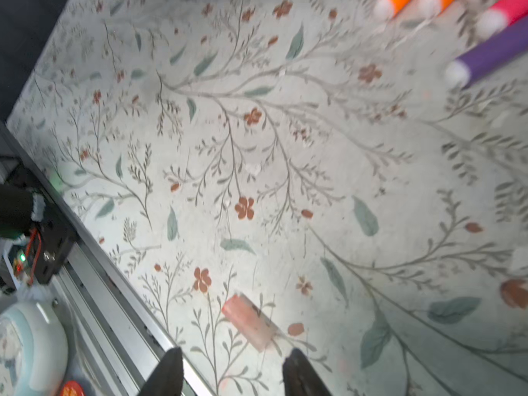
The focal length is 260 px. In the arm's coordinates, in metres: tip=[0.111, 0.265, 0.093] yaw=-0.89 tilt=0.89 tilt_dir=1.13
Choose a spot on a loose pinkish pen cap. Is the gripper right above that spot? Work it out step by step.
Loose pinkish pen cap: pixel (248, 322)
Going straight down, the gripper lands at: (294, 338)
Gap right in the image ≈ -0.026 m
Gap up in the image ≈ 0.009 m
Image right, in the arm's axes = (cos(yaw), sin(yaw)) = (cos(-0.89), sin(-0.89)) = (0.629, -0.777)
Image up, in the arm's axes = (-sin(yaw), cos(yaw)) = (0.777, 0.629)
Move = gap right * image right + gap up * image up = -0.026 * (0.629, -0.777) + 0.009 * (0.777, 0.629) = (-0.009, 0.026) m
Goal = tip + move = (0.111, 0.265) + (-0.009, 0.026) = (0.102, 0.291) m
Distance to move = sqrt((-0.009)^2 + 0.026^2) = 0.028 m
Lined up (within 0.02 m)? 0.028 >= 0.02, so no
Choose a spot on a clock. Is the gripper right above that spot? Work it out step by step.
Clock: pixel (18, 358)
Going straight down, the gripper lands at: (294, 338)
Gap right in the image ≈ -0.265 m
Gap up in the image ≈ -0.026 m
Image right, in the arm's axes = (cos(yaw), sin(yaw)) = (cos(-0.89), sin(-0.89)) = (0.629, -0.777)
Image up, in the arm's axes = (-sin(yaw), cos(yaw)) = (0.777, 0.629)
Move = gap right * image right + gap up * image up = -0.265 * (0.629, -0.777) + (-0.026) * (0.777, 0.629) = (-0.187, 0.190) m
Goal = tip + move = (0.111, 0.265) + (-0.187, 0.190) = (-0.076, 0.455) m
Distance to move = sqrt((-0.187)^2 + 0.190^2) = 0.267 m
Lined up (within 0.02 m)? 0.267 >= 0.02, so no
